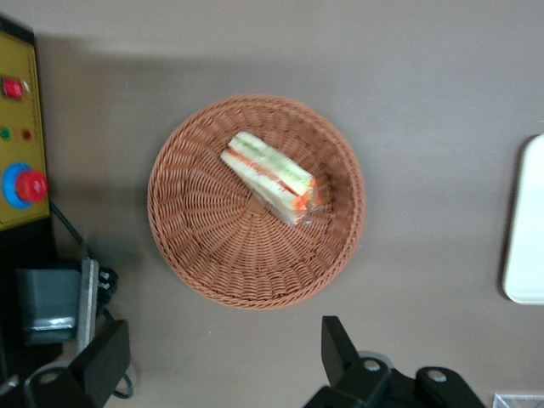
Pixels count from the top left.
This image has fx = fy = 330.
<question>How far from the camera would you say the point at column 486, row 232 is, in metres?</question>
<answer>0.510 m.</answer>
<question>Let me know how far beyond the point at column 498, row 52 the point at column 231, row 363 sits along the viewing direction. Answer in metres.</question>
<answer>0.080 m.</answer>
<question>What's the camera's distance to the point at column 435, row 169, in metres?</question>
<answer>0.492 m.</answer>
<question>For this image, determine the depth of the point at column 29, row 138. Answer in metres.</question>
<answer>0.441 m.</answer>
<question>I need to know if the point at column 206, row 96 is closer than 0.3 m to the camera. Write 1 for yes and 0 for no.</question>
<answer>0</answer>
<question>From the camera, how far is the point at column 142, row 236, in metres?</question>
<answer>0.505 m.</answer>
